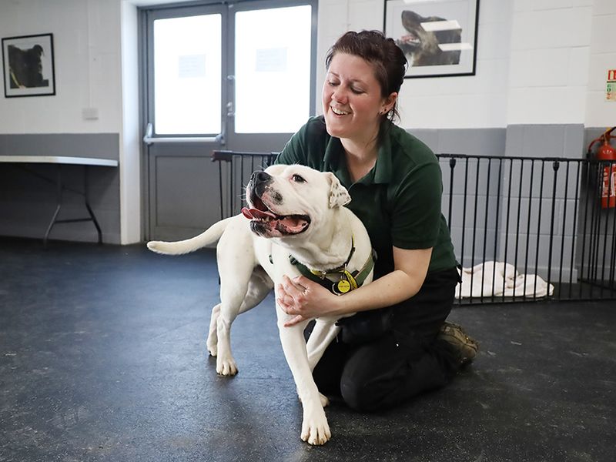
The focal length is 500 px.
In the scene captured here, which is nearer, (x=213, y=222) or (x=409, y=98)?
(x=409, y=98)

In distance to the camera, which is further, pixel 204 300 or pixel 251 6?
pixel 251 6

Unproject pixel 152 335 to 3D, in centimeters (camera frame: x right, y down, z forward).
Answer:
(-64, 43, 205)

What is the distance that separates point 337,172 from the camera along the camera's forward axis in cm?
150

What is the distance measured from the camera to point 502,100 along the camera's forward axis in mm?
3400

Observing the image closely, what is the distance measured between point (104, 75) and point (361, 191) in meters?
3.80

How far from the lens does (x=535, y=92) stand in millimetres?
3223

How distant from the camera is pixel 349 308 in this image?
1270mm

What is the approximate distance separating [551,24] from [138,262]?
3245mm

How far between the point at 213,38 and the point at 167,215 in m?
1.63

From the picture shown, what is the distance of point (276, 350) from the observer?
6.23 feet

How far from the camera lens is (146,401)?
144 centimetres

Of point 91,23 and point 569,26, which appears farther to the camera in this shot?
point 91,23

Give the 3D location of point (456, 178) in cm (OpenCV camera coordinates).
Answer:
(107, -38, 358)

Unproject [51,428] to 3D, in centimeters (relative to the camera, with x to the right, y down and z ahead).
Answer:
(-66, 51, 127)

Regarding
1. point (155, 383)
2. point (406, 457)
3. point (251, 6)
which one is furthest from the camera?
point (251, 6)

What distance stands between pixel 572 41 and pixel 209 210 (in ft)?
9.92

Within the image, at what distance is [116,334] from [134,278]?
44.6 inches

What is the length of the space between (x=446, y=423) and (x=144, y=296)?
6.08 feet

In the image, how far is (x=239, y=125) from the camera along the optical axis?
4.27 m

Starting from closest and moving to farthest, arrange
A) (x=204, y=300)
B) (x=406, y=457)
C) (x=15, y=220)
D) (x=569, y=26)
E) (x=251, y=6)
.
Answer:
(x=406, y=457), (x=204, y=300), (x=569, y=26), (x=251, y=6), (x=15, y=220)

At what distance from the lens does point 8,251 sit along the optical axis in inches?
160

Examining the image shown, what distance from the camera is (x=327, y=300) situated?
4.02 feet
